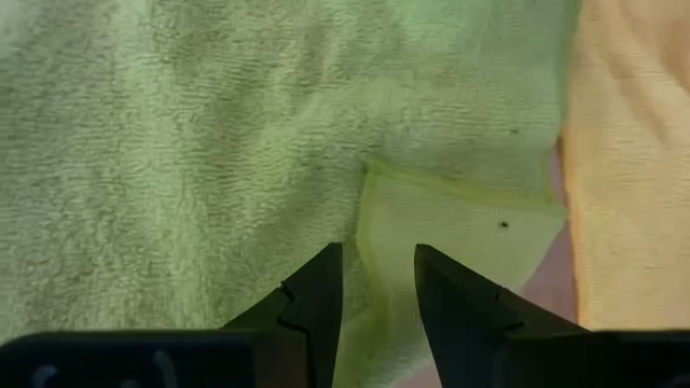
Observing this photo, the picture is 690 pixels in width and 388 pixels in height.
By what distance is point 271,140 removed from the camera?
13.6cm

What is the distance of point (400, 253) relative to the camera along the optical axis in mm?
144

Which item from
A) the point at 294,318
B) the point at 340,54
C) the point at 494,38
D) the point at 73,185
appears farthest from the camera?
the point at 494,38

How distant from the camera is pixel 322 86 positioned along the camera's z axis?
0.145 m

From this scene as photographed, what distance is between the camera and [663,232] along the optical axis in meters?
0.194

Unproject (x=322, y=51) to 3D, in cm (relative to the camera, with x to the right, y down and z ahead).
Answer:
(-1.1, -6.2, 14.7)

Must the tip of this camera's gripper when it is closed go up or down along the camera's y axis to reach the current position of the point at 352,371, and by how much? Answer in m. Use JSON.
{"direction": "down", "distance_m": 0.047}

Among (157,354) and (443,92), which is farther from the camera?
(443,92)

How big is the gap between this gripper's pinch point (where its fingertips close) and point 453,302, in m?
0.037

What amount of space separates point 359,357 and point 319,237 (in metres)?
0.048

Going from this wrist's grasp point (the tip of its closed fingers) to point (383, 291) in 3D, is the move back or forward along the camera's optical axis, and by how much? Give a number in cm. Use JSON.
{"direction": "forward", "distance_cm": 3.0}

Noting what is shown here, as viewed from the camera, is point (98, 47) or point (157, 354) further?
point (98, 47)

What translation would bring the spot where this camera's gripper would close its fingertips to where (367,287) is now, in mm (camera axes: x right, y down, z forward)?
(-3, 16, 28)

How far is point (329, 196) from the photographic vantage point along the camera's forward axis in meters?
0.140

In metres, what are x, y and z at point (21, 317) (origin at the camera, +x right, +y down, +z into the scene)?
(-0.100, 0.037, 0.106)

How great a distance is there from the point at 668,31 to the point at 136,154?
1.014 ft

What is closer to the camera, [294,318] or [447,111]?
[294,318]

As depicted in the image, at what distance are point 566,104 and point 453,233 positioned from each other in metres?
0.103

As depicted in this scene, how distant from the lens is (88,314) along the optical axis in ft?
0.365

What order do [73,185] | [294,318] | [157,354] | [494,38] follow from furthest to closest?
1. [494,38]
2. [73,185]
3. [294,318]
4. [157,354]

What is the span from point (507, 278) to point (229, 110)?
5.56 inches

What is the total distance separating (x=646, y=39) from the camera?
213 mm

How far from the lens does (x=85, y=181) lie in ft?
0.378

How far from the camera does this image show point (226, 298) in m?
0.125

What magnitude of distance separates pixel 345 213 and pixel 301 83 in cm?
5.6

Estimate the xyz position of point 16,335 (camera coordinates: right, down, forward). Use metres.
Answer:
(-0.101, 0.042, 0.105)

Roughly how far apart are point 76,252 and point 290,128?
8.4 cm
